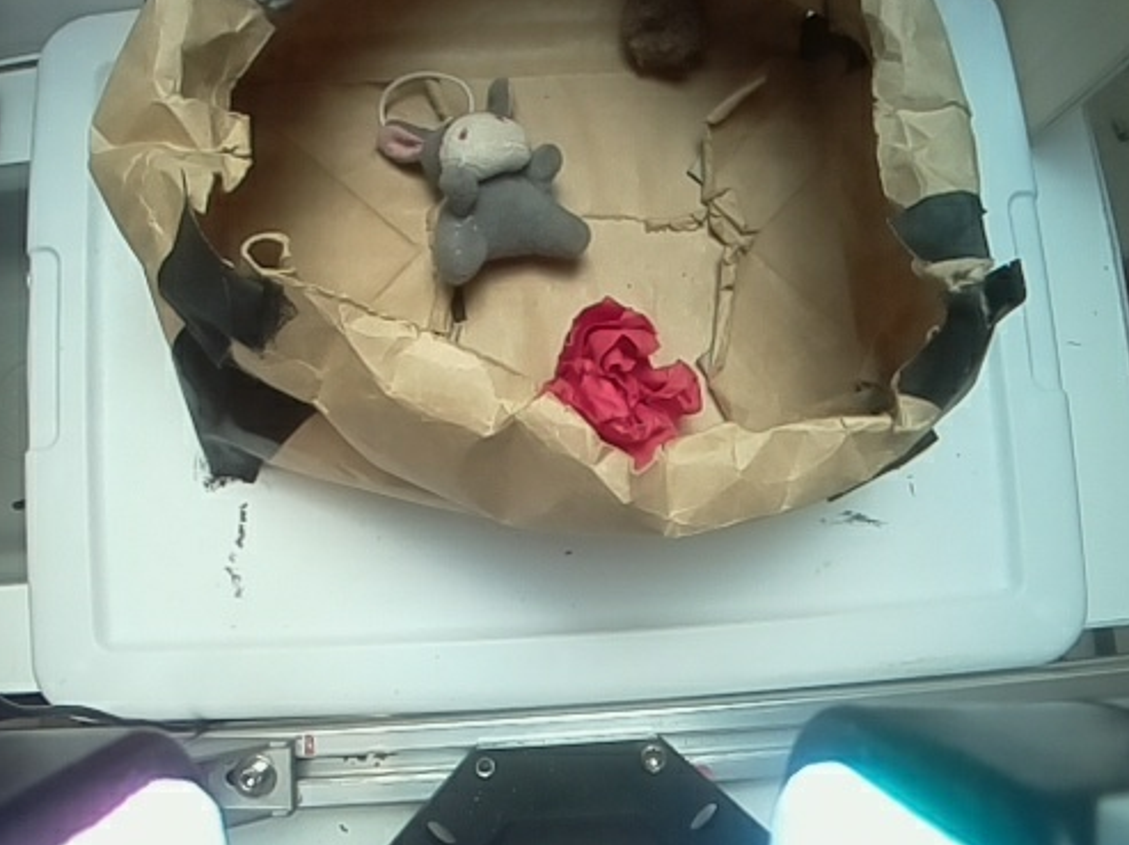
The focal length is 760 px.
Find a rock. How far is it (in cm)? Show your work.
Location: (662, 14)
Opposite edges: (621, 19), (704, 19)
Apparent size = 704 - 621 = 83 px
Actual size ~ 3.2 cm
Depth = focal length * actual size / apparent size = 760 * 3.2 / 83 = 29.3 cm
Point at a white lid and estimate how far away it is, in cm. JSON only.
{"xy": [470, 594], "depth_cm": 28.2}
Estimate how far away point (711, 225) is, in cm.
29.4
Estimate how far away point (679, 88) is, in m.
0.298
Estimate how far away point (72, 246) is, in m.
0.293
